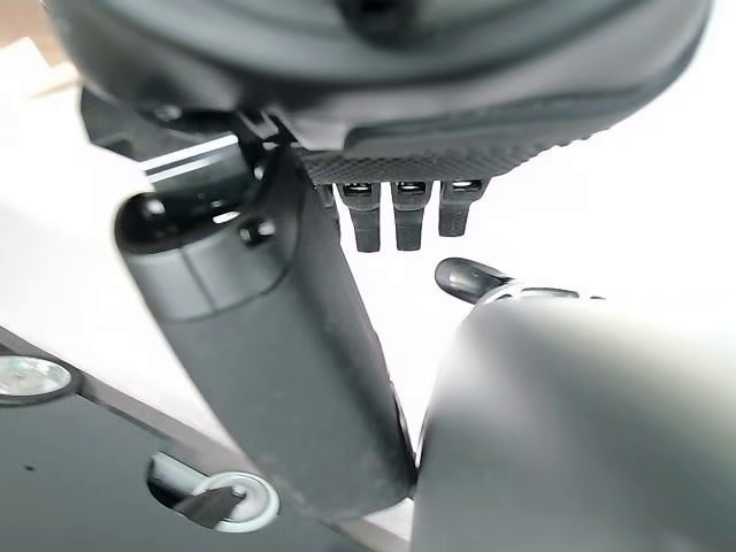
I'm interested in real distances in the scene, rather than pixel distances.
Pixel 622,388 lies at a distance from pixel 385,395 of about 71 millimeters.
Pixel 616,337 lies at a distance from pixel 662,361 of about 19 millimeters.
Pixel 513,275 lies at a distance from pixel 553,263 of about 60 millimeters.
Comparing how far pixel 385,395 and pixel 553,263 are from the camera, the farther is pixel 553,263.
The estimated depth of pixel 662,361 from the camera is 114 millimeters.
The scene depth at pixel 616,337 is 113 millimeters.
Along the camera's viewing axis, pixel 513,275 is 546 millimeters out.
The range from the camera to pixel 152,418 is 639 millimeters.
